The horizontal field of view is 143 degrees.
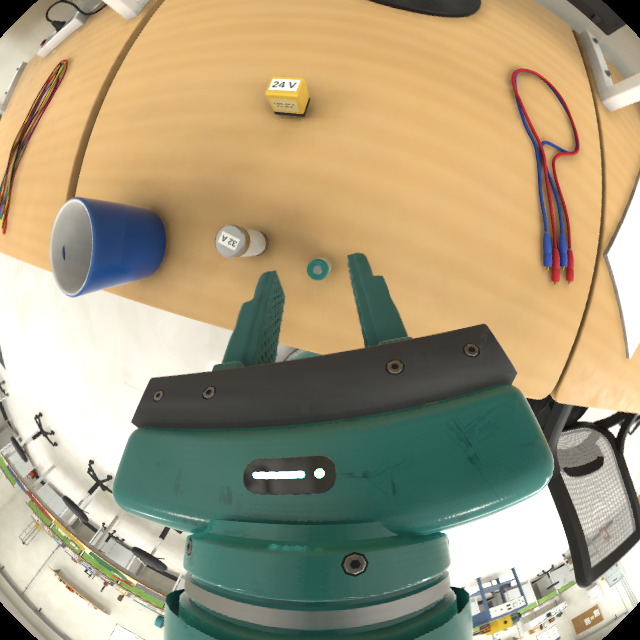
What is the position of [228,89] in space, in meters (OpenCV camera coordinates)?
(-0.091, -0.228, 0.170)

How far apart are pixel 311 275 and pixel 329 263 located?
30 millimetres

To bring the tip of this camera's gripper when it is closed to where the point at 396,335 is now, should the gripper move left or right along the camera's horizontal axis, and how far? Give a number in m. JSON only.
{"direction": "right", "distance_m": 0.029}

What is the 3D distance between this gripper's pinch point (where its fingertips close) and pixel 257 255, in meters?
0.076

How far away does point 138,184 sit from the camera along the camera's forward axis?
0.200 m

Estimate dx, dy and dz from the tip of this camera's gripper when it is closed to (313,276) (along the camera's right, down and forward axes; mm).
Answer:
(-1, -2, 14)

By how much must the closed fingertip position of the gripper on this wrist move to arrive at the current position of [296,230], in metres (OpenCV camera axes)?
(-0.016, -0.049, 0.054)

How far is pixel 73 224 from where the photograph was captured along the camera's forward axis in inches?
5.57

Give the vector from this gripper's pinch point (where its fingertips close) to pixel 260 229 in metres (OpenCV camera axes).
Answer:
(-0.048, -0.051, 0.056)

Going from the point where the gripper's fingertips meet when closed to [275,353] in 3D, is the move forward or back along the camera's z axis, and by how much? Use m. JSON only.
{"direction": "back", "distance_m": 0.034}

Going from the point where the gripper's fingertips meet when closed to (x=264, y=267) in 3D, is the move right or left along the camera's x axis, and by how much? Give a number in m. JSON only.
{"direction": "left", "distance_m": 0.045}

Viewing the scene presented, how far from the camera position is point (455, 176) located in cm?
17.9

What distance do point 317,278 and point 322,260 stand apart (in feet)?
0.040

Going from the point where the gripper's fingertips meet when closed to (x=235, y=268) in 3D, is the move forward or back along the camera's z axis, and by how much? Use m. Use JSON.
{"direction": "forward", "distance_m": 0.066}

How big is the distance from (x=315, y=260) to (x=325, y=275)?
0.46 inches

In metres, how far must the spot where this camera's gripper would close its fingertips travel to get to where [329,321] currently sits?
0.077

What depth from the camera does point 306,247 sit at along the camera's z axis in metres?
0.207

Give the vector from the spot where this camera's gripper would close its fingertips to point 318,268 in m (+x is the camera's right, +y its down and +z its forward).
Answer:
(0.002, -0.007, 0.011)

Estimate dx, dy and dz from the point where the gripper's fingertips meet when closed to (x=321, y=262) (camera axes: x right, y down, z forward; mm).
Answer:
(4, -11, 11)

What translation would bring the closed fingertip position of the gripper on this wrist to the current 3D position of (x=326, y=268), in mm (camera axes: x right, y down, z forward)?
(7, -7, 12)
